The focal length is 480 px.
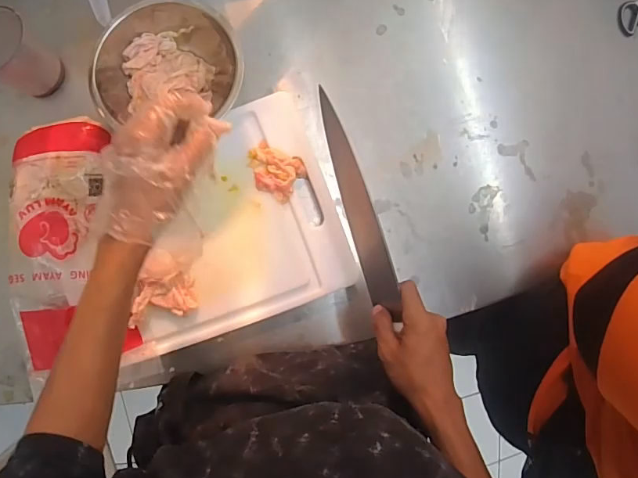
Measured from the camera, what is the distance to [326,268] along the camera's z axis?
58.4 centimetres

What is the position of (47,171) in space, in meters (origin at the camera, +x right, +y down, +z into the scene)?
(-0.313, -0.080, 0.490)

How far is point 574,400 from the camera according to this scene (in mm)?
482

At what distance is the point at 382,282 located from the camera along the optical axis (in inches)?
19.22

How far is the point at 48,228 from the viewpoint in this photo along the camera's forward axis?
0.489m

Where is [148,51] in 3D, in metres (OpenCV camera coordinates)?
(-0.200, -0.231, 0.527)

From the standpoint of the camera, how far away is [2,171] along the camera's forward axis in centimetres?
52.7

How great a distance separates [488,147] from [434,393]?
335 mm

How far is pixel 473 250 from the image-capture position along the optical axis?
0.611m

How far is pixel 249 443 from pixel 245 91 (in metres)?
0.411

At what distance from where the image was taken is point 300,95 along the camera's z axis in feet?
1.883

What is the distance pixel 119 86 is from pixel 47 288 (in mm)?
261

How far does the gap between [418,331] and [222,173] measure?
28.7 centimetres

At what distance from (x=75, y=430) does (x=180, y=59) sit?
16.98 inches

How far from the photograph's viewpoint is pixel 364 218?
47.6 cm

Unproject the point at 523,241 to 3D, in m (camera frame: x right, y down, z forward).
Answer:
(0.286, 0.005, 0.622)

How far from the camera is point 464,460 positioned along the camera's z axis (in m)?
0.415
